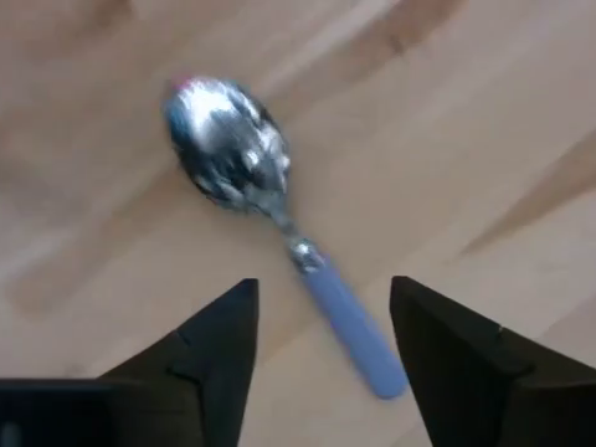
3D distance between the point at (x=465, y=180) and the purple-blue handle located at (x=354, y=328): 3.1 inches
the purple-blue handle located at (x=354, y=328) camera range: 7.0 inches
foreground pick, the point at (x=467, y=145) vs the point at (x=103, y=107): the point at (x=103, y=107)
distance the point at (x=407, y=63) to the point at (x=104, y=55): 4.2 inches
camera-to-point at (x=291, y=175) distance: 6.1 inches
